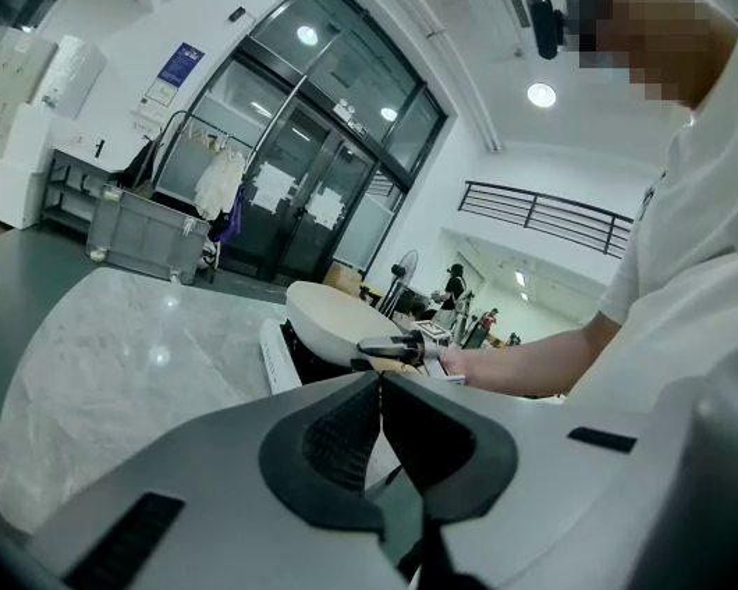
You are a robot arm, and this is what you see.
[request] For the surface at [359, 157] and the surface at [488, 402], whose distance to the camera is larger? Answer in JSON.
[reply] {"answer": "surface at [359, 157]"}
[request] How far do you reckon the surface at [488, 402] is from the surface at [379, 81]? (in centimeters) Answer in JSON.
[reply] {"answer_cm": 459.8}
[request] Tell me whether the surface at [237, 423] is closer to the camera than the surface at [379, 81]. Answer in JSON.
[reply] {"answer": true}
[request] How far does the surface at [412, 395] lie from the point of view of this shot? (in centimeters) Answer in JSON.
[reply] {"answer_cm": 8.6}
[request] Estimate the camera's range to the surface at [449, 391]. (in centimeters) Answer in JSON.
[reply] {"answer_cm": 8.7}
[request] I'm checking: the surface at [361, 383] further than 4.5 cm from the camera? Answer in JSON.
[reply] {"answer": true}
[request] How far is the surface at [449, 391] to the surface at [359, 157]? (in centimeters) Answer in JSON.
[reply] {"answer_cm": 401.1}
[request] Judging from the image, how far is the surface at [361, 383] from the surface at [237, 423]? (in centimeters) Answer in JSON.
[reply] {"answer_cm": 5.6}
